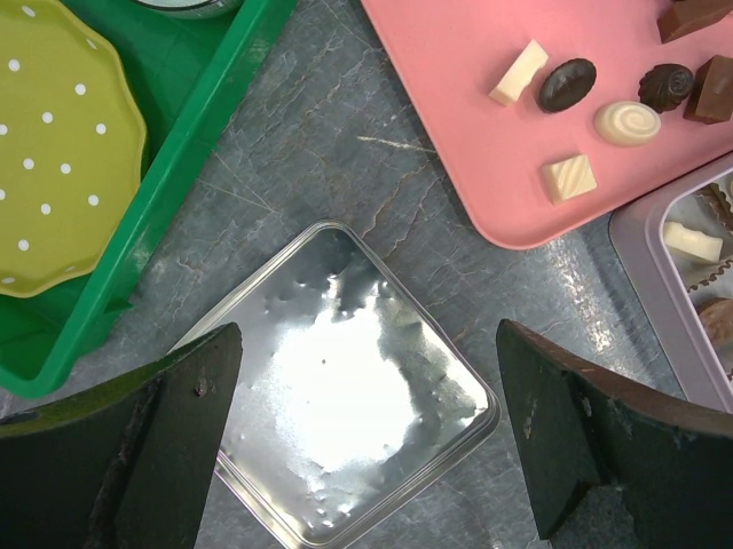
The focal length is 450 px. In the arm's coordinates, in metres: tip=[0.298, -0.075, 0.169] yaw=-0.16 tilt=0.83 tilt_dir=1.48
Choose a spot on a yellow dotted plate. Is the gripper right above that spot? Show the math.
Yellow dotted plate: at (57, 149)
Spot straight below the gripper: (390, 290)
Gap right in the image: about -0.222 m
Gap up in the image: about 0.098 m
Image right, in the arm's axes = (cos(yaw), sin(yaw)) = (cos(-0.16), sin(-0.16)) = (0.987, -0.159)
Image up, in the arm's axes = (-sin(yaw), cos(yaw)) = (0.159, 0.987)
Move = gap right * image right + gap up * image up = -0.222 * (0.987, -0.159) + 0.098 * (0.159, 0.987) = (-0.204, 0.132) m
Target = tip + move = (0.298, -0.075) + (-0.204, 0.132) = (0.094, 0.057) m
Length of the move = sqrt((-0.204)^2 + 0.132^2) = 0.243 m
Lined up (within 0.02 m)? 0.243 >= 0.02, so no
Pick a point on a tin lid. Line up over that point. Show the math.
Tin lid: at (344, 412)
Spot straight below the gripper: (390, 290)
Gap right in the image: about -0.033 m
Gap up in the image: about -0.085 m
Image right, in the arm's axes = (cos(yaw), sin(yaw)) = (cos(-0.16), sin(-0.16)) = (0.987, -0.159)
Image up, in the arm's axes = (-sin(yaw), cos(yaw)) = (0.159, 0.987)
Move = gap right * image right + gap up * image up = -0.033 * (0.987, -0.159) + (-0.085) * (0.159, 0.987) = (-0.046, -0.079) m
Target = tip + move = (0.298, -0.075) + (-0.046, -0.079) = (0.252, -0.154) m
Length of the move = sqrt((-0.046)^2 + (-0.079)^2) = 0.091 m
Lined up before the move (within 0.02 m)? 0.091 >= 0.02, so no
